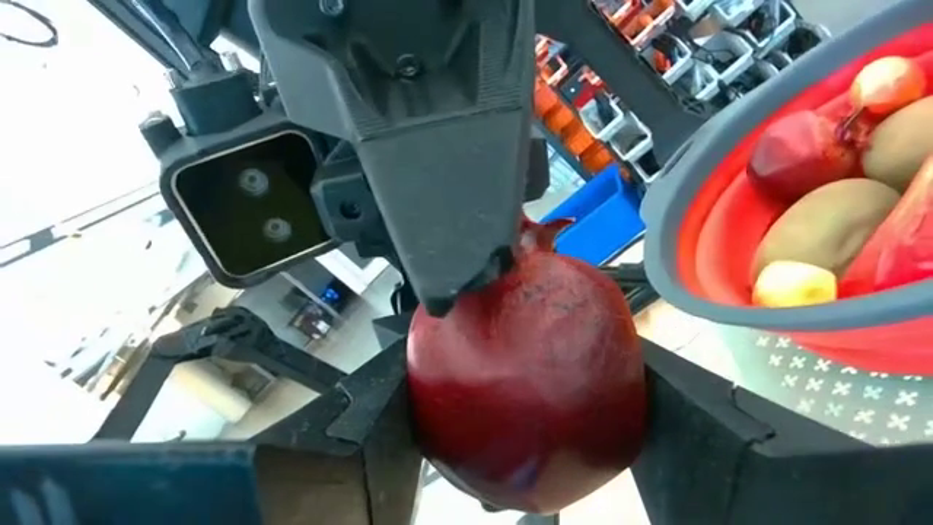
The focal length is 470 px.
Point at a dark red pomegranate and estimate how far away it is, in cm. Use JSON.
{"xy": [526, 366], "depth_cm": 6.5}
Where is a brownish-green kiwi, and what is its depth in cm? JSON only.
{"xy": [818, 235], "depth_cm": 20.3}
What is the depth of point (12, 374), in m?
3.934
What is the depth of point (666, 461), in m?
0.076
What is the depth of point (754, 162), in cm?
25.4
